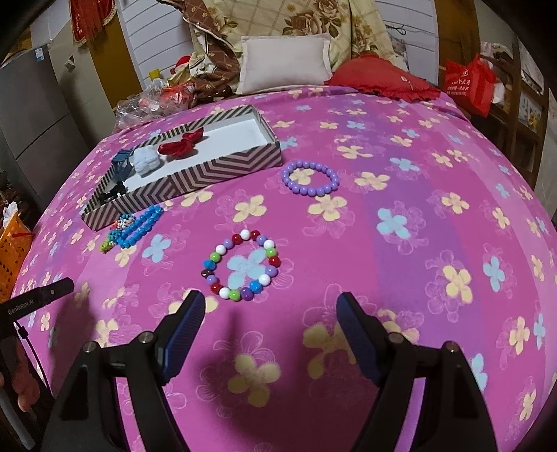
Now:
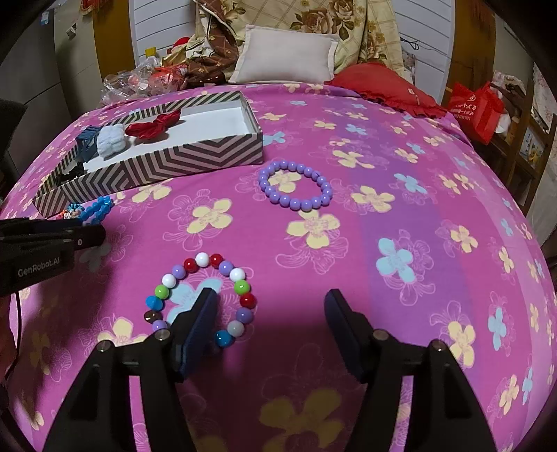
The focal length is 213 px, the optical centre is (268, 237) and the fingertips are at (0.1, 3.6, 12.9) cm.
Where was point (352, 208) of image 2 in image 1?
[356, 189]
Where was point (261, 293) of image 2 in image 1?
[294, 254]
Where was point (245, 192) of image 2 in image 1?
[273, 188]
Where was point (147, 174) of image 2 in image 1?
[191, 183]
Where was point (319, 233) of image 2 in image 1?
[332, 210]
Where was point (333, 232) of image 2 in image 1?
[342, 208]
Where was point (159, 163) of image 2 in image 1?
[201, 174]
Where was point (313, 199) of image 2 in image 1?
[325, 187]
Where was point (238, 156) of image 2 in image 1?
[263, 161]
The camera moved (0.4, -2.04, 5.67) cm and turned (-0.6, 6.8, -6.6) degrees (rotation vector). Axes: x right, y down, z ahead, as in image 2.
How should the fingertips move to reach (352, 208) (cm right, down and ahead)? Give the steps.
Match in image 1: (356, 189)
Lens distortion: too large to triangulate
Depth ≈ 17.4 cm
Right of the camera ≈ 7.3 cm
Down from the camera ≈ -2.6 cm
From the fingertips = (right, down, depth) - fingertips = (7.3, -2.6, 17.4) - (0.1, 3.6, 12.9) = (7.2, -6.2, 4.5) cm
Is that point where the fingertips would close? no
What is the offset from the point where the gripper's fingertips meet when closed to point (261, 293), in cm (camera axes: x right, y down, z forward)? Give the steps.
Match in image 1: (294, 254)
Lens distortion: small
With the camera's turn undone = (294, 254) rotated by (0.6, -6.8, 6.6) degrees = (267, 253)
Shift in y = 253 - 293 = -40 px
Pixels from centre = 253 - 237 = 16 px
Depth = (focal length * move down - pixels from centre * move ahead) / shift = (213 * (-2.04) - 16 * 5.67) / (-40) = (-434.52 - 90.72) / (-40) = -525.24 / (-40) = 13.1 cm
Right of the camera = (x - centre x) * depth / focal length = (261 - 268) * 13.1 / 213 = -0.4 cm
Down from the camera = (y - centre y) * depth / focal length = (293 - 237) * 13.1 / 213 = 3.4 cm
From the fingertips = (right, down, depth) - fingertips = (-0.4, 3.4, 13.1) - (0.1, 3.6, 12.9) = (-0.5, -0.2, 0.2) cm
Is that point where the fingertips would close? yes
